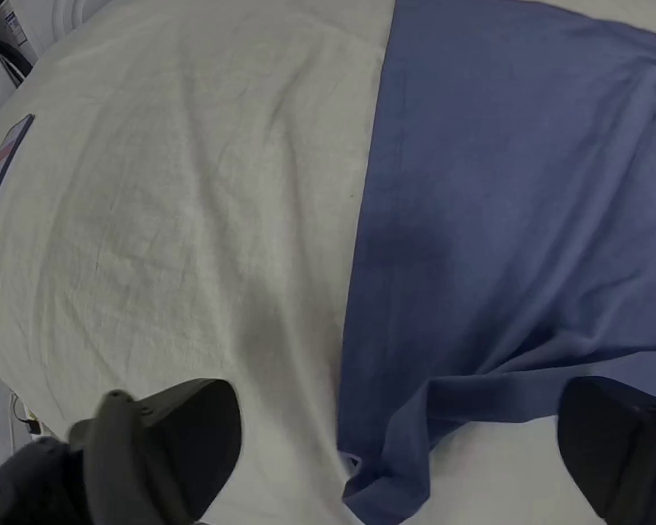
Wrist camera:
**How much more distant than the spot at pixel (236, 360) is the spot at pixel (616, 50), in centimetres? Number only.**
6

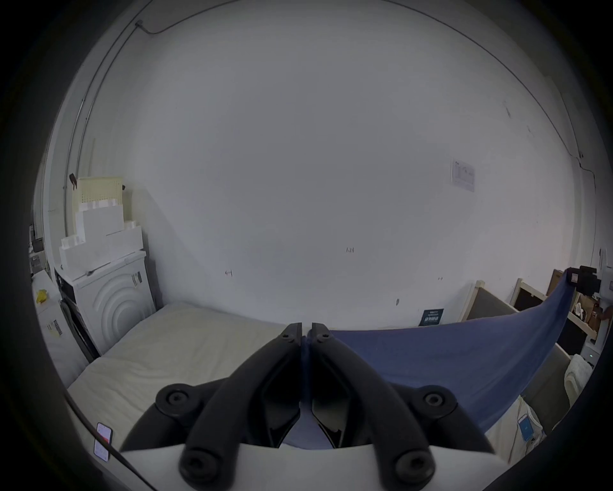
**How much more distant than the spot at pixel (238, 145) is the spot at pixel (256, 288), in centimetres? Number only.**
17

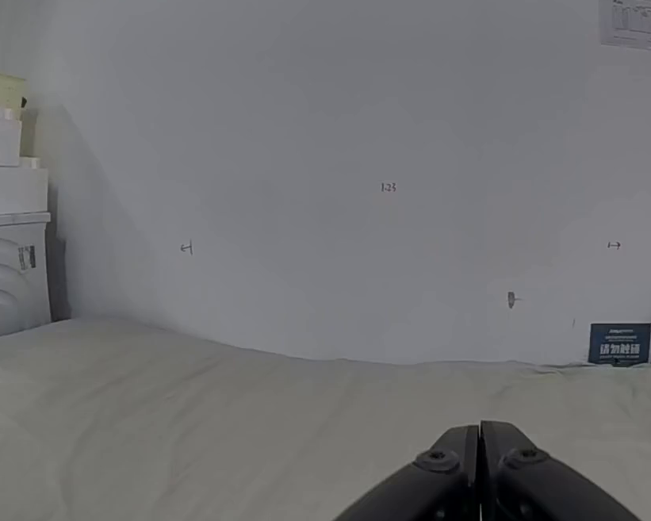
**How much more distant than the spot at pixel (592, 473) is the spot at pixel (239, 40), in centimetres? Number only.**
75

